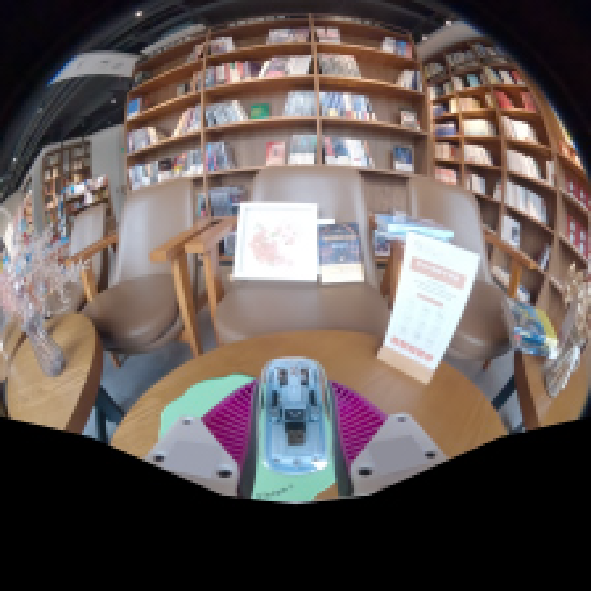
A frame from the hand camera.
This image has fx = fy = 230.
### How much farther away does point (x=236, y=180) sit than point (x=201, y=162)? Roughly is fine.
The distance from the camera to point (x=236, y=180) minus the distance to point (x=201, y=162) comes out to 31 cm.

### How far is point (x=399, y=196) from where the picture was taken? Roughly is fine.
Point (x=399, y=196) appears at a camera distance of 180 cm.

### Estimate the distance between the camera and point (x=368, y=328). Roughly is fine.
The camera is separated from point (x=368, y=328) by 59 cm.

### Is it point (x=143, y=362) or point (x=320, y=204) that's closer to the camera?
Of point (x=143, y=362) and point (x=320, y=204), nearest the camera position is point (x=320, y=204).

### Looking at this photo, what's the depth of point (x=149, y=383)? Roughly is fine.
Point (x=149, y=383) lies at roughly 89 cm from the camera.

